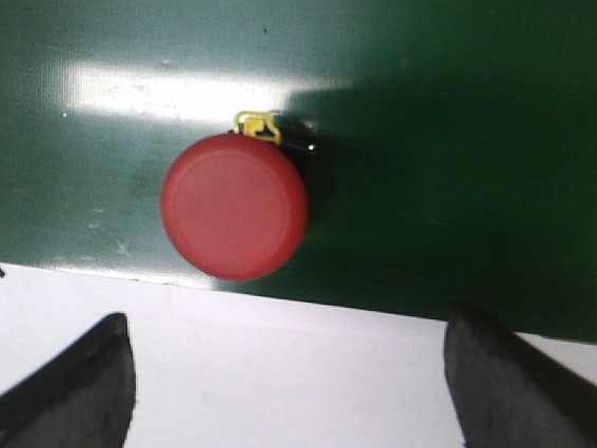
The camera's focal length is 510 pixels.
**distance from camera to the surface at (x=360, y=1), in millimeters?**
183mm.

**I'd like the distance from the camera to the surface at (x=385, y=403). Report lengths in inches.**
11.4in.

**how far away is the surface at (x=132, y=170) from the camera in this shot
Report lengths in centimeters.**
20.1cm.

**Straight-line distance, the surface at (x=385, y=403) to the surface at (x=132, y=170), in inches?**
7.3in.

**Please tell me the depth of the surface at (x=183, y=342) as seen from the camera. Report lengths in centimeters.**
29.1cm.

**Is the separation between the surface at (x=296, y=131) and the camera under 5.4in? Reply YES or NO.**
NO.

